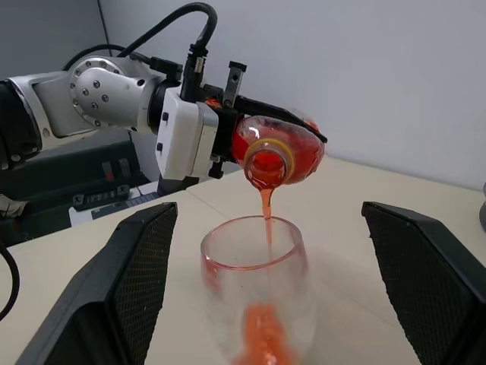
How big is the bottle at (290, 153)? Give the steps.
True size ~ 6.6 cm
Opposite edges: (233, 153), (323, 153)
Apparent size = 323 - 233 = 90 px
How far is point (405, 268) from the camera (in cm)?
7.7
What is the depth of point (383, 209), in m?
0.09
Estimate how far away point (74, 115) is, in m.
0.26
